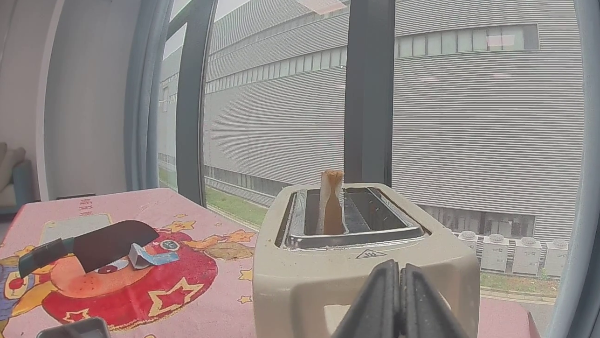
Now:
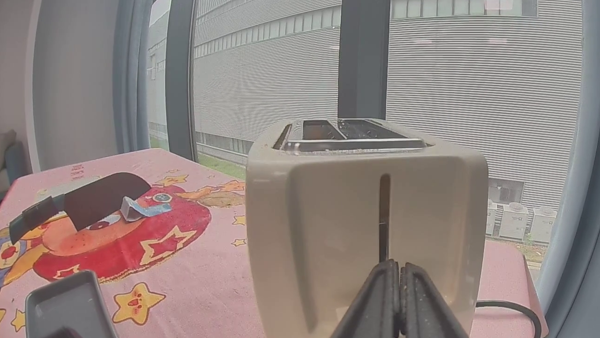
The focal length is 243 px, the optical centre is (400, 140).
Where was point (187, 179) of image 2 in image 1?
[194, 226]
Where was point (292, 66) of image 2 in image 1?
[300, 105]
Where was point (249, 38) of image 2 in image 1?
[258, 76]
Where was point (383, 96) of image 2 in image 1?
[389, 135]
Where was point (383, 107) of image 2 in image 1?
[389, 146]
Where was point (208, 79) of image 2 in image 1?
[219, 115]
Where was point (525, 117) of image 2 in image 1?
[533, 153]
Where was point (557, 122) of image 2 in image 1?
[566, 156]
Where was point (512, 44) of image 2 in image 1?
[516, 80]
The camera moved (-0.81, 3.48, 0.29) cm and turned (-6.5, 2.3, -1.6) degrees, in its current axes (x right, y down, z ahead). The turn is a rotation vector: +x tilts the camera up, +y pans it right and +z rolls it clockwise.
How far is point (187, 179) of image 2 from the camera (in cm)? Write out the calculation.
Match in image 1: (194, 226)
Lens distortion: too large to triangulate
Depth: about 44.2 cm
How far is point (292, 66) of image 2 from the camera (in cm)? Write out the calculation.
Match in image 1: (300, 105)
Lens distortion: too large to triangulate
Depth: about 87.7 cm
